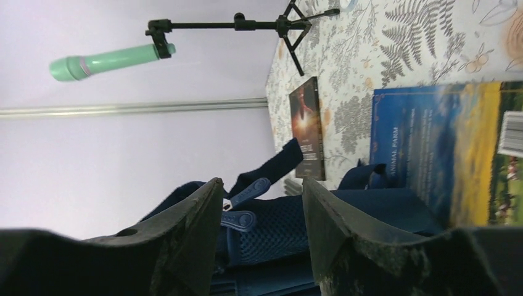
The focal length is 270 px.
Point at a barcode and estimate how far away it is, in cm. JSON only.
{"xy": [510, 137], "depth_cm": 18.8}
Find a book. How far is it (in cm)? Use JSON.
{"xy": [447, 132], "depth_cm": 23.8}
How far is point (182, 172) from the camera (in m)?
0.94
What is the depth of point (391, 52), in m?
0.32
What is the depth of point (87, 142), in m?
0.92
